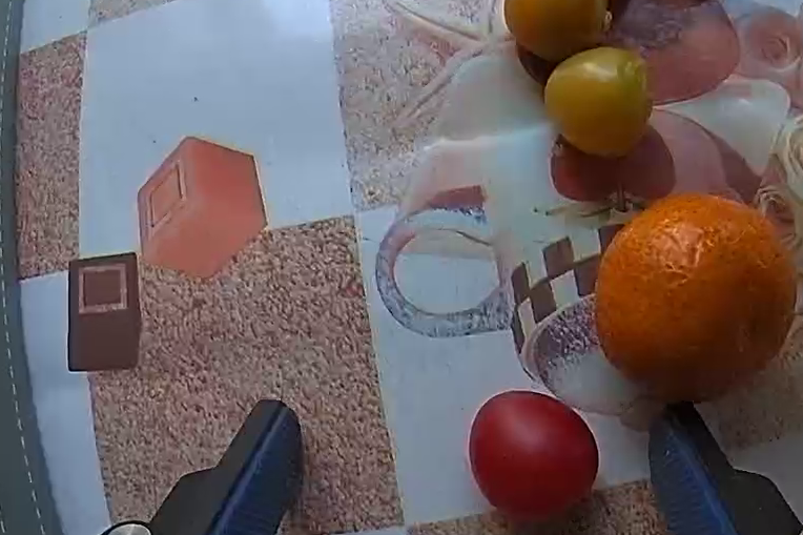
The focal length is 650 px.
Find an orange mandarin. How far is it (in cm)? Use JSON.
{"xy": [695, 297], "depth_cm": 9.8}
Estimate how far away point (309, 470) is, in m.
0.12
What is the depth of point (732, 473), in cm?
9.0
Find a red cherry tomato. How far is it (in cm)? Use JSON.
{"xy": [532, 455], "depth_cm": 10.6}
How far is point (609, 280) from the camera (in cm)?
10.7
